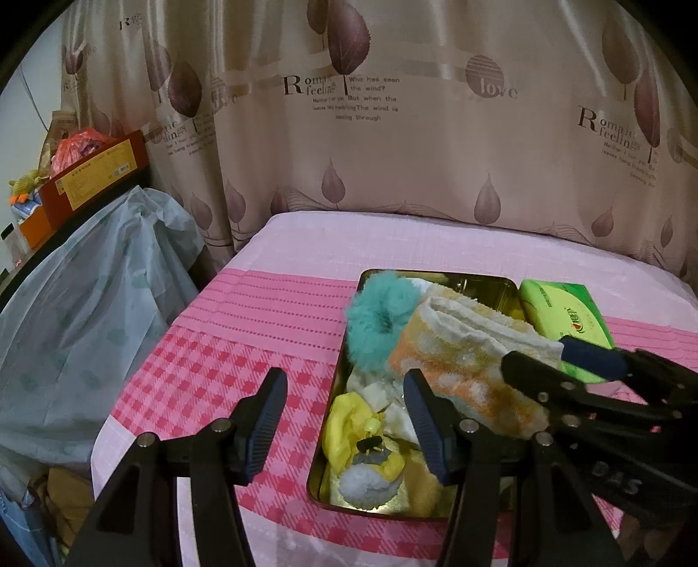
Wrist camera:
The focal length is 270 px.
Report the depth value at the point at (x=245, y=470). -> Approximately 0.062 m
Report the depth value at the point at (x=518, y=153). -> Approximately 0.326 m
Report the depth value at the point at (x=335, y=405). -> Approximately 0.184 m
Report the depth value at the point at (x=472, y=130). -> Approximately 0.329 m
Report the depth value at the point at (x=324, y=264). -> Approximately 0.388 m
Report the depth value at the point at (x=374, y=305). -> Approximately 0.217 m
